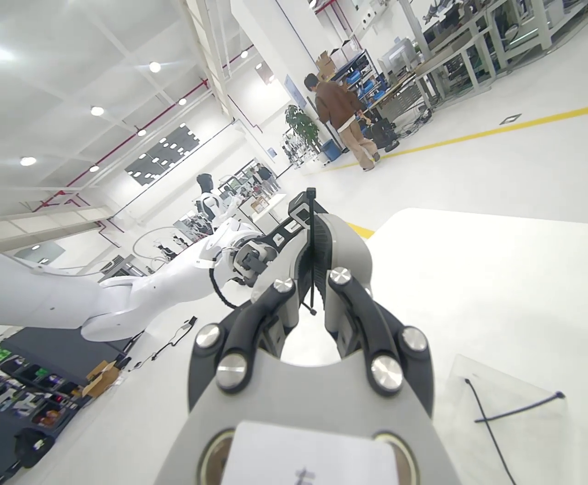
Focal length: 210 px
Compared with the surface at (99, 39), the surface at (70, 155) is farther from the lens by 131cm.
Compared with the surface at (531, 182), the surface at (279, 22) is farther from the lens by 267cm.
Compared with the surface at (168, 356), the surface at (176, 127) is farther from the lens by 315cm.
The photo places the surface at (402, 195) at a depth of 209cm.
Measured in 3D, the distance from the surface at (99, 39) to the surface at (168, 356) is 525cm.
